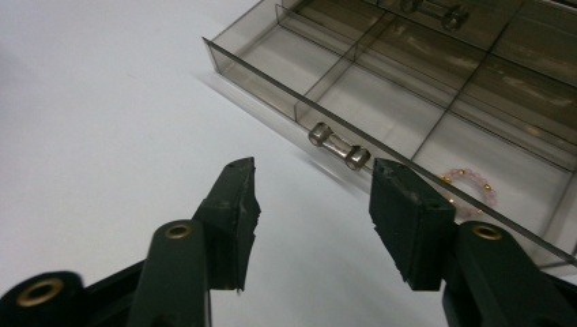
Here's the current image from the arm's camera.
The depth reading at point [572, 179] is 0.161 m.
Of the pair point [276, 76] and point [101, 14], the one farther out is point [101, 14].
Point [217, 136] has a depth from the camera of 0.191 m.
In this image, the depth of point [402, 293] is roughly 0.140 m.
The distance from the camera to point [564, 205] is 0.155 m.
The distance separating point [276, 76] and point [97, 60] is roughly 0.147 m.
